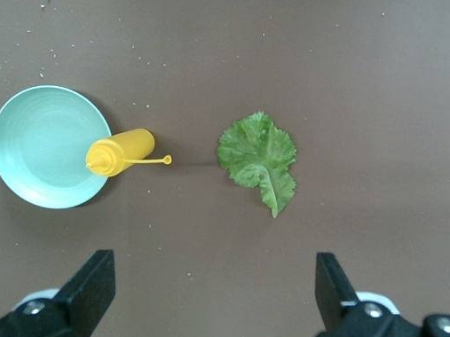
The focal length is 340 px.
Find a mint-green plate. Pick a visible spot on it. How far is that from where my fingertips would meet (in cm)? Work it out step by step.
Where the fingertips would meet: pixel (218, 260), depth ≈ 16.4 cm
Mint-green plate: pixel (39, 144), depth ≈ 56.1 cm
Ahead = object depth - fingertip depth = 56.1 - 16.4 = 39.7 cm
Right of the fingertips ≈ -32.1 cm
Down from the fingertips ≈ -4.6 cm
Straight-line distance = √(ahead² + right² + down²) = √(39.7² + (-32.1)² + (-4.6)²) = 51.3 cm
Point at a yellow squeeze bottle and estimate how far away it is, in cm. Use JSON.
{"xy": [119, 153], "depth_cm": 41.2}
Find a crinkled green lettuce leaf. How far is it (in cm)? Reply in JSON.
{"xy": [258, 155], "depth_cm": 54.9}
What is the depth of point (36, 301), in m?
0.109
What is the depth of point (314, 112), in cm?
54.8
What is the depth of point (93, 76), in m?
0.549
